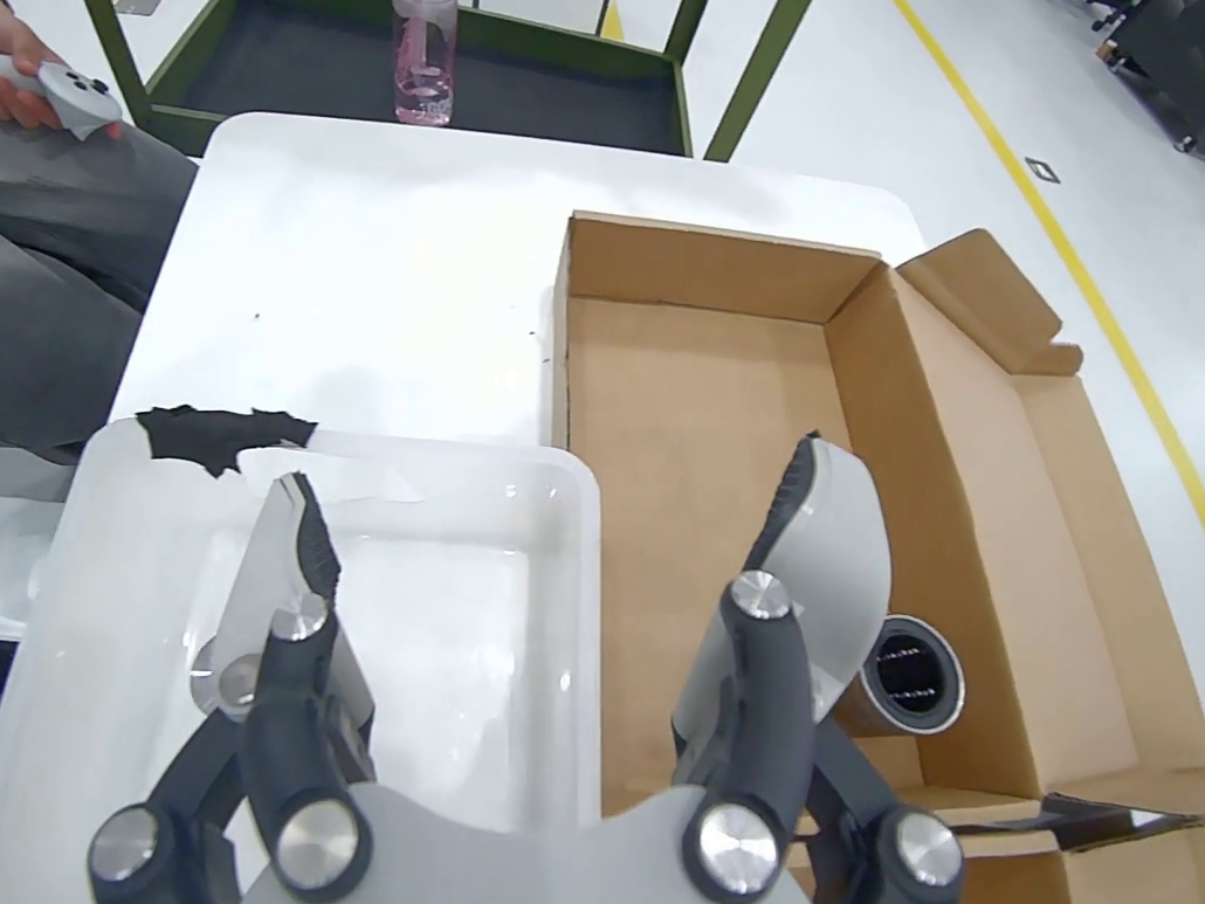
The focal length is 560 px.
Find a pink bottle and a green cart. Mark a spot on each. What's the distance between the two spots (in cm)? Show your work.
Pink bottle: at (426, 20), depth ≈ 61.8 cm
Green cart: at (549, 90), depth ≈ 80.0 cm
Gap across the image ≈ 14.2 cm
Depth gap = 80.0 − 61.8 = 18.2 cm
Straight-line distance = √(gap across the image² + depth gap²) = √(14.2² + 18.2²) = 23.1 cm
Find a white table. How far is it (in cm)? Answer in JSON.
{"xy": [385, 253], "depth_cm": 39.0}
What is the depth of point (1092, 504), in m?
0.408
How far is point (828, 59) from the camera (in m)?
1.881
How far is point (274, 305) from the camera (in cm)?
36.1
